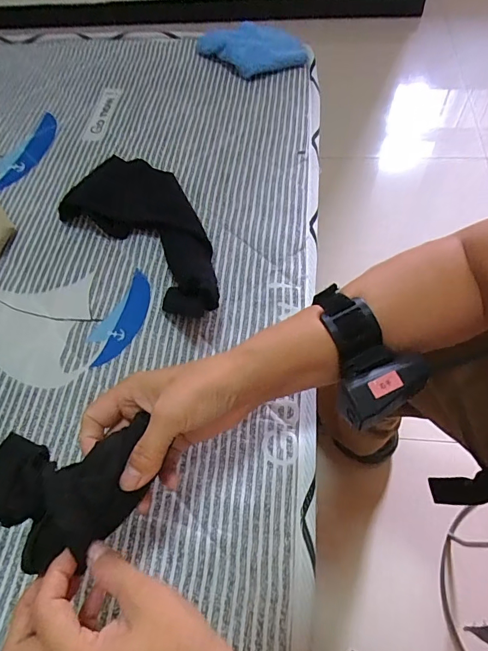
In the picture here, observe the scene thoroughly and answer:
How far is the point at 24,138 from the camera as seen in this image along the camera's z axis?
61.9 centimetres

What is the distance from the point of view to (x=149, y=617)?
0.745ft

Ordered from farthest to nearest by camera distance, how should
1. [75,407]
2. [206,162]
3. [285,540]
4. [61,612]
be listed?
1. [206,162]
2. [75,407]
3. [285,540]
4. [61,612]

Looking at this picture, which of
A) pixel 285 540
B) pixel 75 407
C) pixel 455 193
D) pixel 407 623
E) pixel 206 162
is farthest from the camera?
pixel 455 193

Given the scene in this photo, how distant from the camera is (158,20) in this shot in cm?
198.2

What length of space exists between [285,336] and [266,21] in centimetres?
210.4

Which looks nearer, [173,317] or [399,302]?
[399,302]

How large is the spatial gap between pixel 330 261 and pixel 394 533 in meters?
0.95

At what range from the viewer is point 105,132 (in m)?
0.61

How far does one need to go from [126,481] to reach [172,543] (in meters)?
0.10

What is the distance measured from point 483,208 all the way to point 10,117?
4.539 feet

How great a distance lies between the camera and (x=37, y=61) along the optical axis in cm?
73.3

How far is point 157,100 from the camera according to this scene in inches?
25.22

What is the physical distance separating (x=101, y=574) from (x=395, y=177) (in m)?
1.29

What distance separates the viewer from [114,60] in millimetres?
705

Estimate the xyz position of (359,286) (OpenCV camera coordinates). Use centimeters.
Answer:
(8.8, -2.9, 32.2)

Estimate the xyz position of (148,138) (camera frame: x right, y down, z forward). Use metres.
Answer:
(-0.134, -0.263, 0.593)

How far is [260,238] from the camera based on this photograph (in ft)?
1.57

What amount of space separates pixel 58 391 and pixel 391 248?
1.34 metres

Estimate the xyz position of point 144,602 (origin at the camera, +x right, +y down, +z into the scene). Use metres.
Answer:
(-0.055, 0.153, 0.233)

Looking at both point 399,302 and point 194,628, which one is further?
point 399,302

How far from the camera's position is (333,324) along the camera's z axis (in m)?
0.31

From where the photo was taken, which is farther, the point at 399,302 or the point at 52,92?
the point at 52,92
